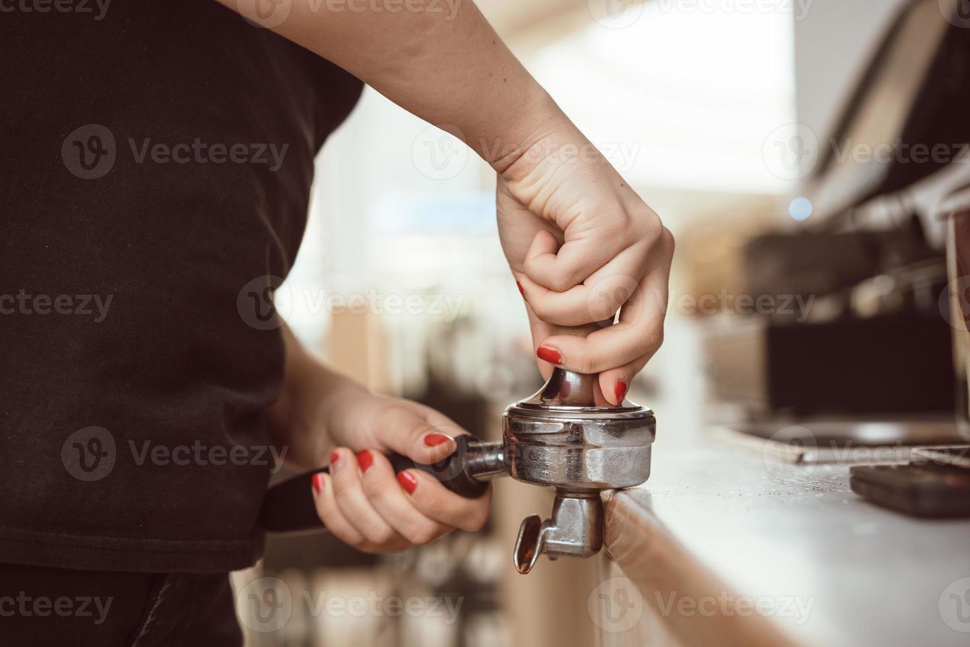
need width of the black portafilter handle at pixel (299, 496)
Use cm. It's about 3.0 cm across.
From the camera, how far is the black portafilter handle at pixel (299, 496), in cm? 52.5 cm.
